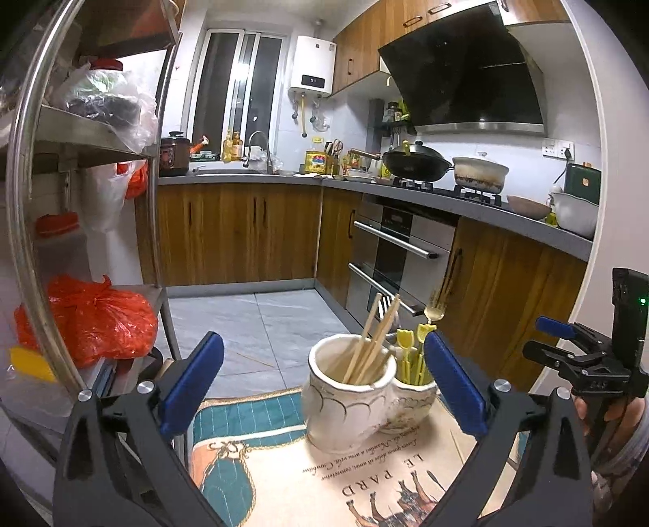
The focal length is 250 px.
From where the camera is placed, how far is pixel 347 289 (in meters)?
1.345

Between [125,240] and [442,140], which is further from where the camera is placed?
[442,140]

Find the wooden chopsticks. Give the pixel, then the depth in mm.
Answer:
[378, 343], 244 mm

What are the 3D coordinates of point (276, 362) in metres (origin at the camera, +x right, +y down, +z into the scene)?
(-0.205, 0.443, 1.076)

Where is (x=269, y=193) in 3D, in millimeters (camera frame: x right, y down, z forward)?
(-313, -443, 1452)

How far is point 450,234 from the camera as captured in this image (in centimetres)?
68.0

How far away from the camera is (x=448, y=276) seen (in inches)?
27.48

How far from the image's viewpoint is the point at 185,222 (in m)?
1.312

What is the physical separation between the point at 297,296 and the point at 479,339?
4.166 ft

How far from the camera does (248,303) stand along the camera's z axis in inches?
60.80

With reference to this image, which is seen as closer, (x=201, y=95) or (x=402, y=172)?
(x=402, y=172)

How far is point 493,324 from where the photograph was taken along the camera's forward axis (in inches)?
21.29

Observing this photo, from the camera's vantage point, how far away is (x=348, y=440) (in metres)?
0.209

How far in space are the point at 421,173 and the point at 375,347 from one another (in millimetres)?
1073

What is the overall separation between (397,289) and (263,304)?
3.009 feet

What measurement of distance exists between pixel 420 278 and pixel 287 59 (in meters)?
2.064

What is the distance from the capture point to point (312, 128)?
1877 millimetres

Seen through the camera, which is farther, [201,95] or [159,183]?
[201,95]
